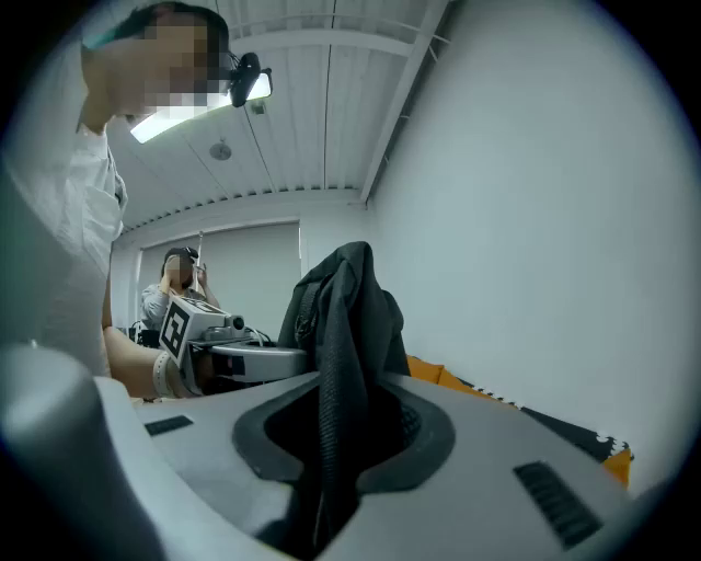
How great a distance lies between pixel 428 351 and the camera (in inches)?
44.35

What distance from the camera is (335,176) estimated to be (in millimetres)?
1998

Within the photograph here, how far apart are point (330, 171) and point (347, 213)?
0.61 meters

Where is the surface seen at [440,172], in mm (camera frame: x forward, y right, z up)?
(892, 590, 710)

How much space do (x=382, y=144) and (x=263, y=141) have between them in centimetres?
121.5

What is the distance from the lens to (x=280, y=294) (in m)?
2.12

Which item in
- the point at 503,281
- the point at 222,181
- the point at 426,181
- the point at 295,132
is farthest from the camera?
the point at 222,181

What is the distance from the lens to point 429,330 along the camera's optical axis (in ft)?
3.70

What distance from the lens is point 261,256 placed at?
215.0 cm

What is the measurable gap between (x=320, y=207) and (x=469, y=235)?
6.488ft

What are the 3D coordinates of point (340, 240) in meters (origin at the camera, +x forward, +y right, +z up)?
(2.196, -0.148, 0.545)

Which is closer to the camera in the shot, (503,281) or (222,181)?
(503,281)

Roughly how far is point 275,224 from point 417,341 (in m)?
2.33

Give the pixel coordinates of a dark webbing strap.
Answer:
(328, 363)

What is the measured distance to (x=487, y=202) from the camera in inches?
23.68

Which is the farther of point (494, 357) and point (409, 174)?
point (409, 174)

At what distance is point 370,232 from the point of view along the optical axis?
226.2 centimetres

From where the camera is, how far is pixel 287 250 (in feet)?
7.24
